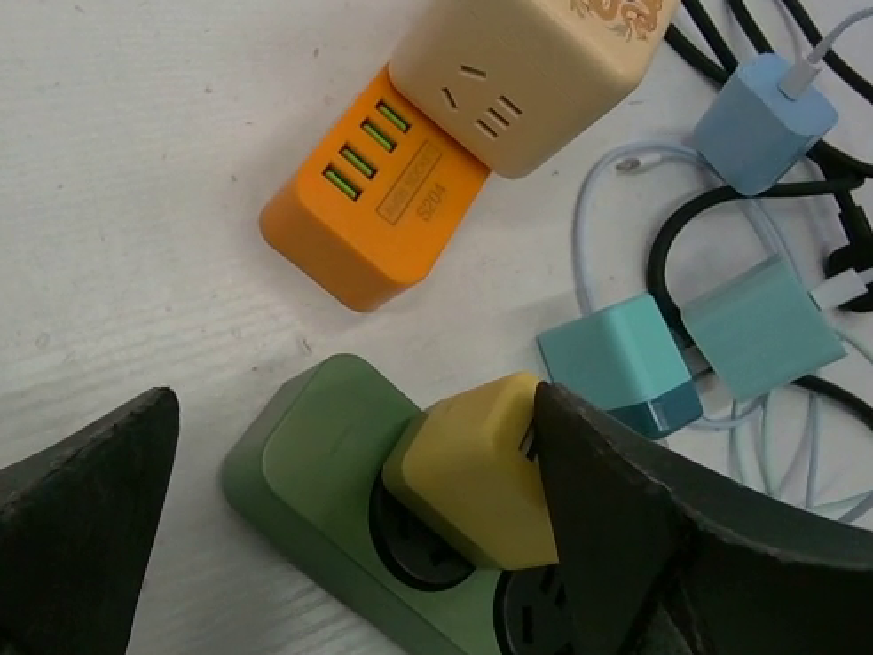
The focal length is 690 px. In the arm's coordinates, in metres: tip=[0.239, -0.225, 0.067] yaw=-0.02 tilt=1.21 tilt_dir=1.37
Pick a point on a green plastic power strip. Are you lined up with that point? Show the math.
Green plastic power strip: pixel (298, 476)
Where the gripper would land if lowered vertically: (307, 416)
Gap right in the picture ~ -0.002 m
Gap up in the picture ~ -0.015 m
Picture right, in the arm's axes = (cos(yaw), sin(yaw)) = (cos(-0.02), sin(-0.02)) = (1.000, -0.020)
Picture up, in the arm's axes = (-sin(yaw), cos(yaw)) = (0.020, 1.000)
Move = gap right * picture right + gap up * picture up = -0.002 * (1.000, -0.020) + (-0.015) * (0.020, 1.000) = (-0.002, -0.015) m
Target = tip + move = (0.239, -0.225) + (-0.002, -0.015) = (0.237, -0.240) m
Distance to move = sqrt((-0.002)**2 + (-0.015)**2) = 0.015 m
Lined up (within 0.02 m)? 0.015 < 0.02, so yes
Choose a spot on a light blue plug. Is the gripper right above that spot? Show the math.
Light blue plug: pixel (756, 134)
Where the gripper would land if lowered vertically: (307, 416)
Gap right in the picture ~ 0.187 m
Gap up in the picture ~ 0.124 m
Picture right, in the arm's axes = (cos(yaw), sin(yaw)) = (cos(-0.02), sin(-0.02)) = (1.000, -0.020)
Picture up, in the arm's axes = (-sin(yaw), cos(yaw)) = (0.020, 1.000)
Move = gap right * picture right + gap up * picture up = 0.187 * (1.000, -0.020) + 0.124 * (0.020, 1.000) = (0.189, 0.120) m
Target = tip + move = (0.239, -0.225) + (0.189, 0.120) = (0.428, -0.105) m
Distance to move = sqrt(0.189**2 + 0.120**2) = 0.224 m
Lined up (within 0.02 m)? 0.224 >= 0.02, so no
